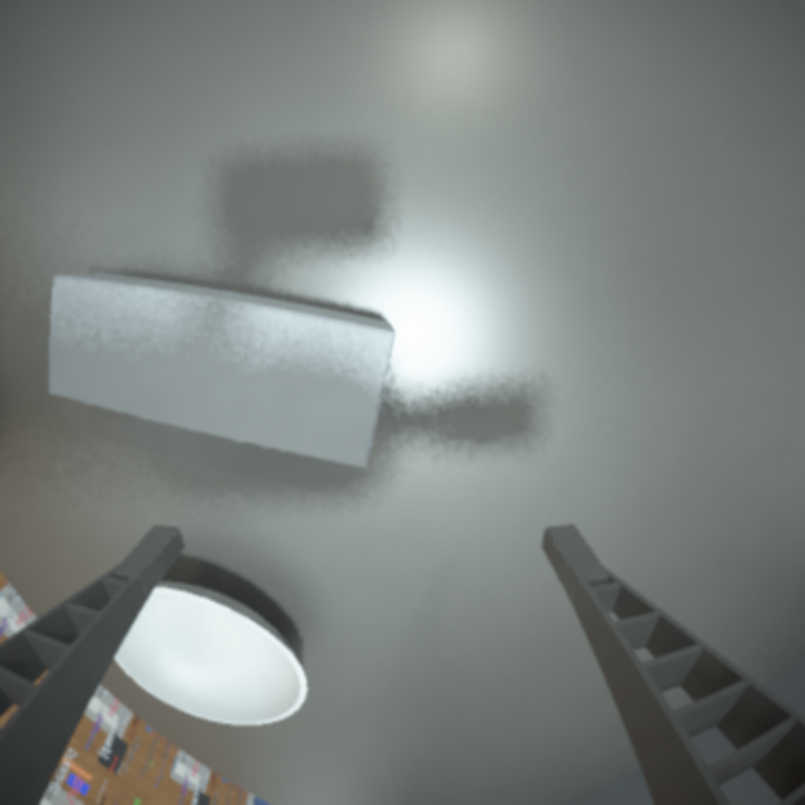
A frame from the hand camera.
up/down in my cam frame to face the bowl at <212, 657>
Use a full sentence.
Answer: In the camera picture, the jaws need to travel toward the bowl by going down.
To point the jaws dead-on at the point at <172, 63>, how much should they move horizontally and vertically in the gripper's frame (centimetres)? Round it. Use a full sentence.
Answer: Aiming the tool tip at the point at <172, 63> without moving forward requires 9 centimeters left and 17 centimeters up.
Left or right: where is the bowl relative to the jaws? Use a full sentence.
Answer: Relative to the end effector, the bowl falls on the left.
